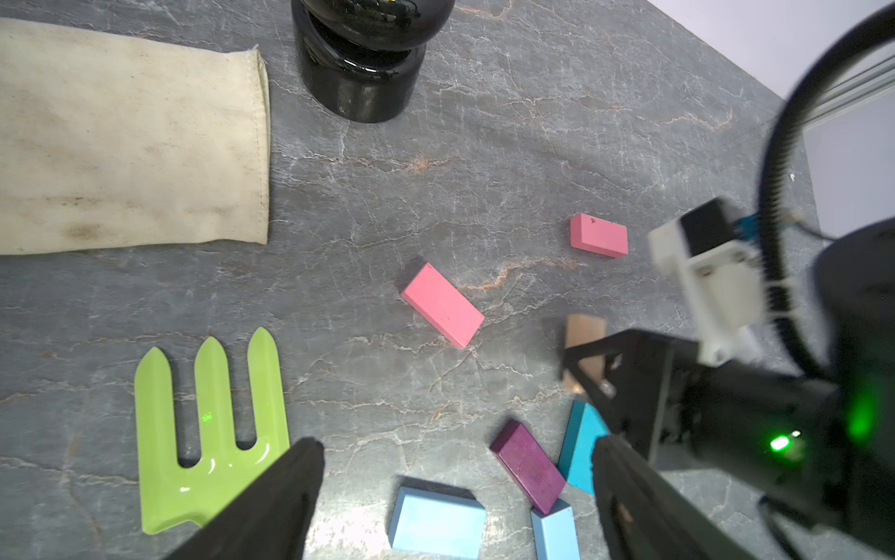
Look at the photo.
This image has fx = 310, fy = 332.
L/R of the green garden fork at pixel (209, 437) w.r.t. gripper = left
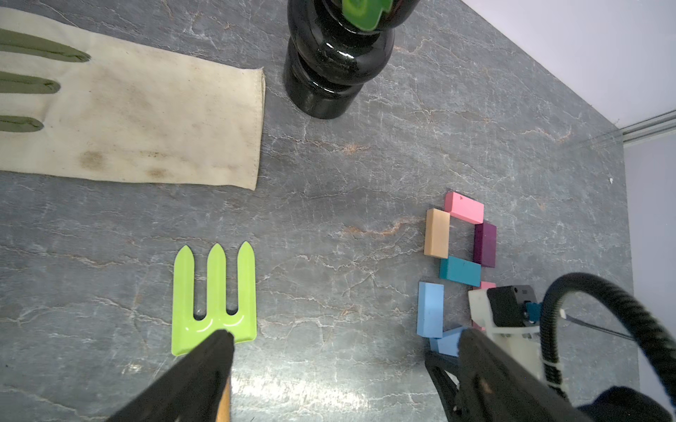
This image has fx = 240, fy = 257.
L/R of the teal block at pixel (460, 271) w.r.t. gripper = right
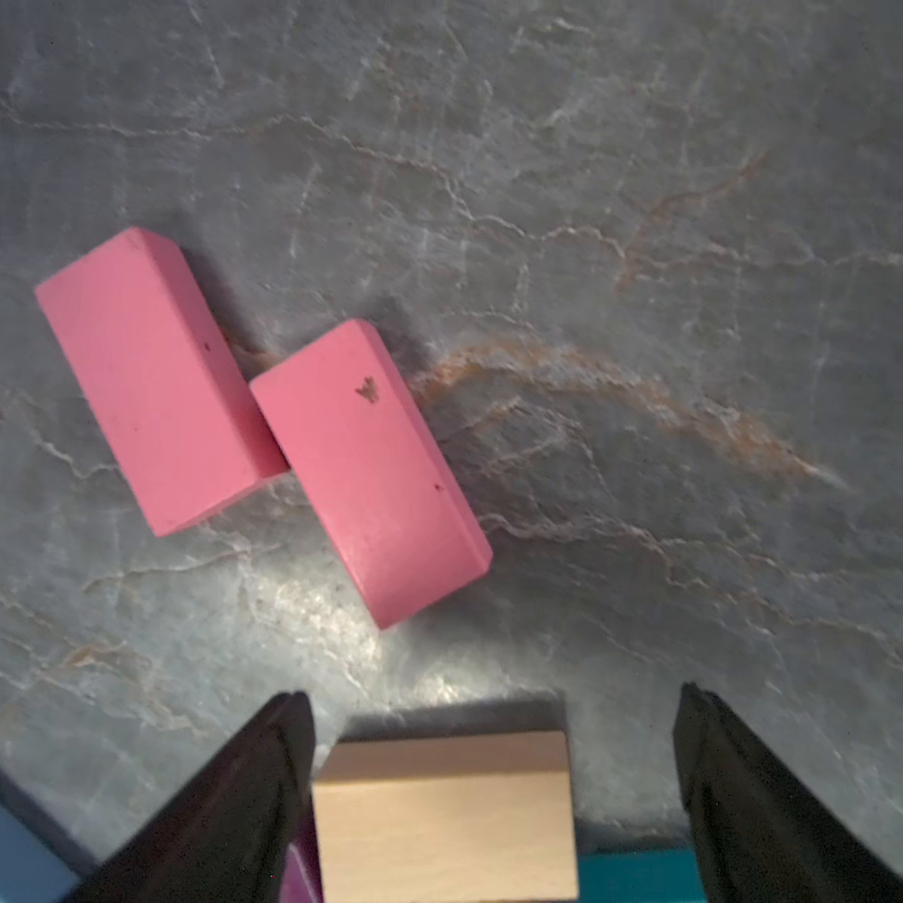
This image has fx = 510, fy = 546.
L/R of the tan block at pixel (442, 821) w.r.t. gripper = left
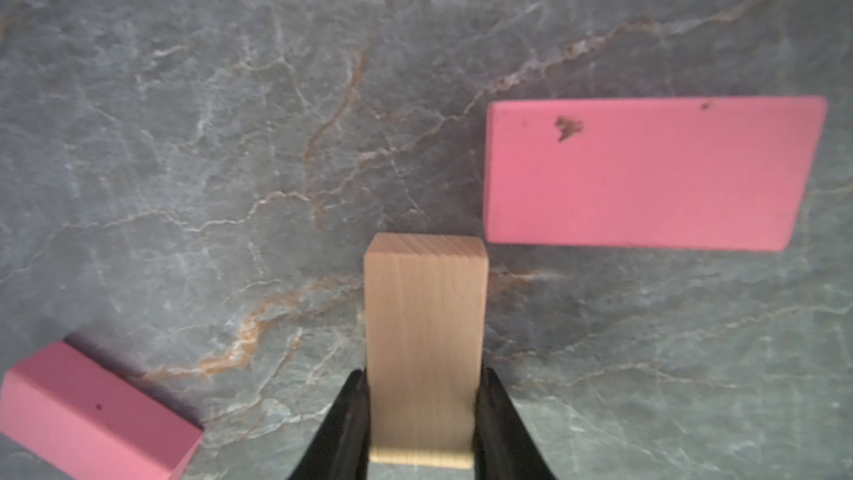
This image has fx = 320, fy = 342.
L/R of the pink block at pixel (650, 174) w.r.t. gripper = right
